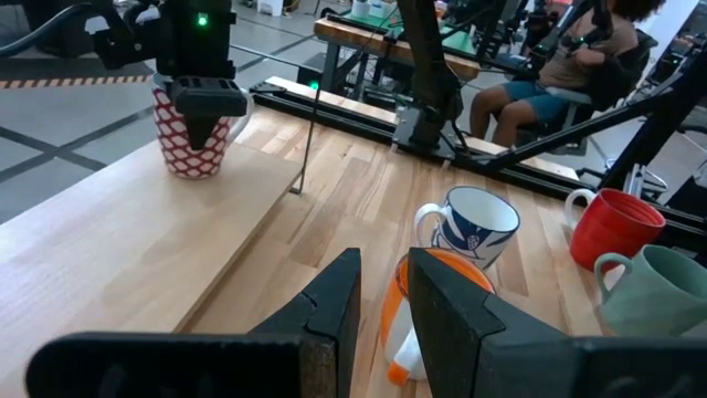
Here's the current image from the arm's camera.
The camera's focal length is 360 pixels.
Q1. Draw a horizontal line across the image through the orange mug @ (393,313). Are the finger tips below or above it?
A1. Above.

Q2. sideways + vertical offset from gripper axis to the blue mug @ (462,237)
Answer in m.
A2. 0.104 to the right, then 0.112 down

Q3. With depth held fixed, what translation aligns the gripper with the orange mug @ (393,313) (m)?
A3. 0.021 to the right, then 0.134 down

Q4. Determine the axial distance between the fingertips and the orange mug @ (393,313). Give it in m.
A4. 0.153

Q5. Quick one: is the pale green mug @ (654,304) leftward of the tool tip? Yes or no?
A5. No.

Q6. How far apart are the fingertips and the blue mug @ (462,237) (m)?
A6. 0.298

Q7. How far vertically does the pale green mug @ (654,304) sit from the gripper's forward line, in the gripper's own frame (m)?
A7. 0.188 down

